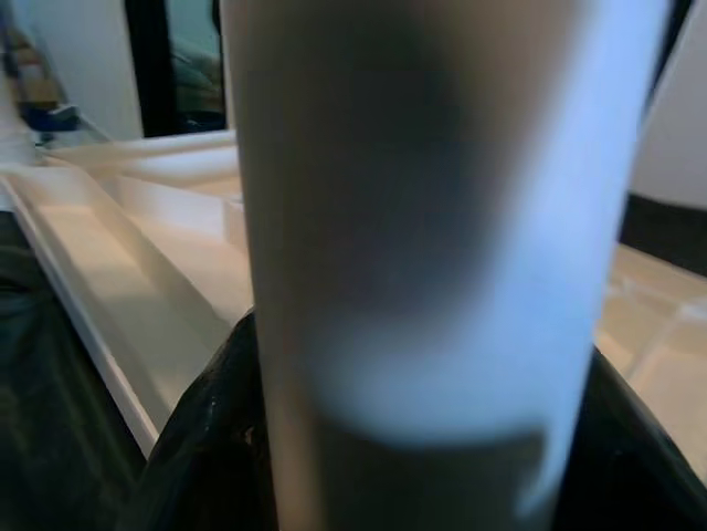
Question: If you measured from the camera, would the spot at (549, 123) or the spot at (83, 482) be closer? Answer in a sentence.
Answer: The spot at (549, 123) is nearer the lens.

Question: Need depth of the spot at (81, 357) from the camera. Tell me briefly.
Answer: 21.2 cm or so.

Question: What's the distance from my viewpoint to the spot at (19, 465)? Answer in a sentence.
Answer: The spot at (19, 465) sits about 16.8 cm away.

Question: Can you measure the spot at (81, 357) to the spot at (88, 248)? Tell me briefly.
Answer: roughly 9.9 cm

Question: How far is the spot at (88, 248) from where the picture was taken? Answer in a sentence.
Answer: That's 28.4 cm.

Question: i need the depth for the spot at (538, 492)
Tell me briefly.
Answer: Maybe 6.0 cm.

